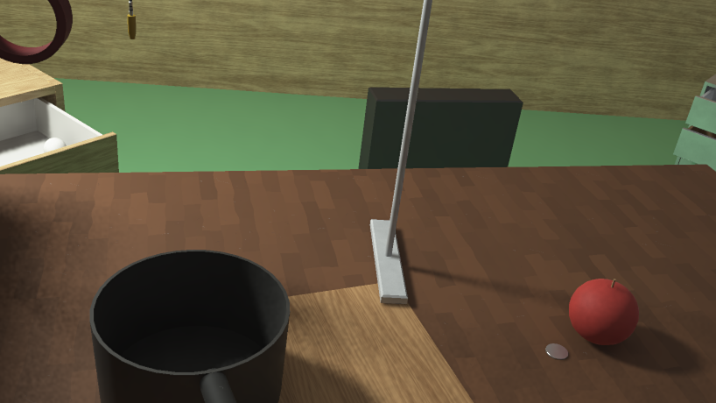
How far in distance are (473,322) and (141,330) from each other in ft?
1.160

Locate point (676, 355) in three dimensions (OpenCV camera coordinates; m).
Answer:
(0.348, 0.168, 0.814)

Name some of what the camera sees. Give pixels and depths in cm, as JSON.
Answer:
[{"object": "pot", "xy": [190, 335], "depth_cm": 75.0}, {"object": "coin", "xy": [557, 351], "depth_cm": 79.4}]

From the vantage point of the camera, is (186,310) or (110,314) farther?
(186,310)

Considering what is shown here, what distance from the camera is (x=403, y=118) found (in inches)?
73.37

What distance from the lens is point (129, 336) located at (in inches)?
28.41

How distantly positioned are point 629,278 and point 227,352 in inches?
20.20

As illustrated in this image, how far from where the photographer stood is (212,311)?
0.755m

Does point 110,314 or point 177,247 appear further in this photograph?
point 177,247

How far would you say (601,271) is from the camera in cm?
94.0

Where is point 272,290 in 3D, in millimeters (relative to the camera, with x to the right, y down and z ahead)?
(-80, 84, 702)

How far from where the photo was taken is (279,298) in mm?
690

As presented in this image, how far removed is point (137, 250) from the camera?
870mm

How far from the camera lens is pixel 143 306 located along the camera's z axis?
0.721m

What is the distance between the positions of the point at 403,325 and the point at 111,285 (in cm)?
30.8

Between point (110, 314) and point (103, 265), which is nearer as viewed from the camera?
point (110, 314)

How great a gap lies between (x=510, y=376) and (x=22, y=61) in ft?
1.922

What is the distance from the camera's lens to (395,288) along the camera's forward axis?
2.757 ft
